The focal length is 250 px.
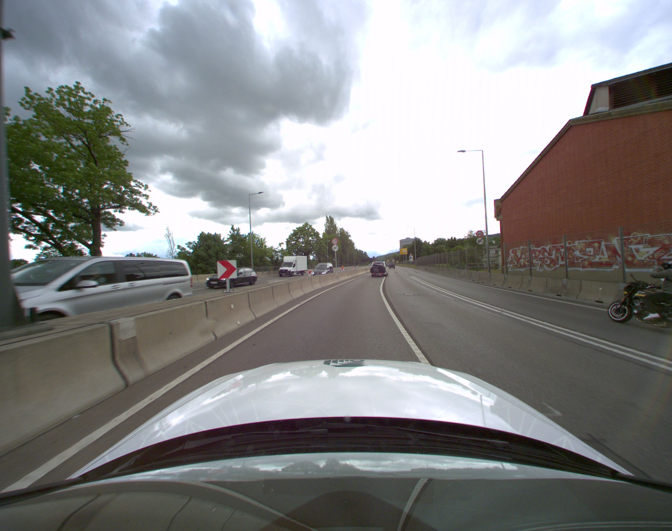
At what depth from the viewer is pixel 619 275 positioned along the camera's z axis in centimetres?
1133

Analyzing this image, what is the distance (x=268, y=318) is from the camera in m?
7.30

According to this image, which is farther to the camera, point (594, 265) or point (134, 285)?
point (594, 265)

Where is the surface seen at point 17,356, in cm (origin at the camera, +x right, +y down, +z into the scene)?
(-291, 82, 226)

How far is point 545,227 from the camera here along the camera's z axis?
15468 mm

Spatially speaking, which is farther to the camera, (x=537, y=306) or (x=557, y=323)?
(x=537, y=306)

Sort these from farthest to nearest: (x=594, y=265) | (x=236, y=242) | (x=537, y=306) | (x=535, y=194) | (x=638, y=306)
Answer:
(x=236, y=242), (x=535, y=194), (x=594, y=265), (x=537, y=306), (x=638, y=306)

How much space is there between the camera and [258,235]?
143 feet

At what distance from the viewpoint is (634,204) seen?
10637 mm

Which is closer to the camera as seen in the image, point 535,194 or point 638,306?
point 638,306

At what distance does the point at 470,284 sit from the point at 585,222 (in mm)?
7470

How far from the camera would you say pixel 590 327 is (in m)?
6.09

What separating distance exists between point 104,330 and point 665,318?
10.4 meters

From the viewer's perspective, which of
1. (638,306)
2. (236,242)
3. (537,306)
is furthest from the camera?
(236,242)

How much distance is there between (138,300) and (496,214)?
23929 millimetres

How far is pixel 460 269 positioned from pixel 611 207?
15.4 metres

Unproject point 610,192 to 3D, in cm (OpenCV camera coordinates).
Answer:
(1240, -325, 1156)

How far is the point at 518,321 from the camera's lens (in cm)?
665

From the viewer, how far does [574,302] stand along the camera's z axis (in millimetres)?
9842

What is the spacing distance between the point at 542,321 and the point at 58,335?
30.9 feet

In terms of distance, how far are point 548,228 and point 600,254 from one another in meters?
3.49

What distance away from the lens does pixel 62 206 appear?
57.5 feet

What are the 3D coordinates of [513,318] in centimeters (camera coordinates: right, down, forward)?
(492, 153, 717)
